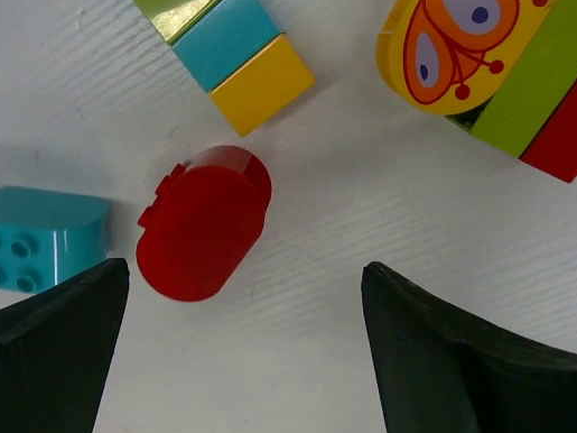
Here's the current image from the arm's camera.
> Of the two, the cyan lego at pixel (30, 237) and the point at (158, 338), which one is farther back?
the point at (158, 338)
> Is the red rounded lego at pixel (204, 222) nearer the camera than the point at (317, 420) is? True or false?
true
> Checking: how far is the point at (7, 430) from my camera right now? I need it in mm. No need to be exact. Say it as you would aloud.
seventy-six millimetres
